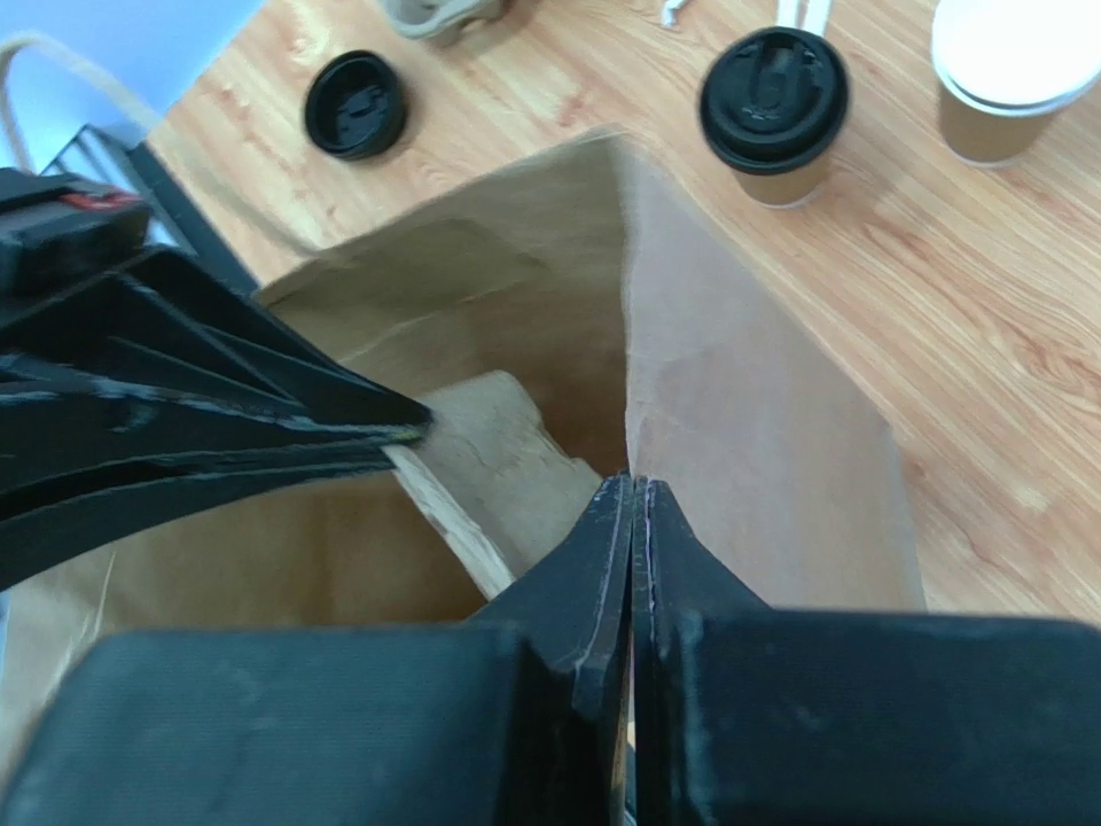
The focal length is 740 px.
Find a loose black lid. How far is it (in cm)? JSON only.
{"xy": [357, 102], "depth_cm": 61.2}
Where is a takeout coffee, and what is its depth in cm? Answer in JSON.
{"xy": [777, 106], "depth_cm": 42.3}
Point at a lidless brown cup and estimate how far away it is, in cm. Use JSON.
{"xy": [1021, 62], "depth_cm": 38.8}
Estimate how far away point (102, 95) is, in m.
0.700
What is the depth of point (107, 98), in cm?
70.4
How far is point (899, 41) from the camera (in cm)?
51.3
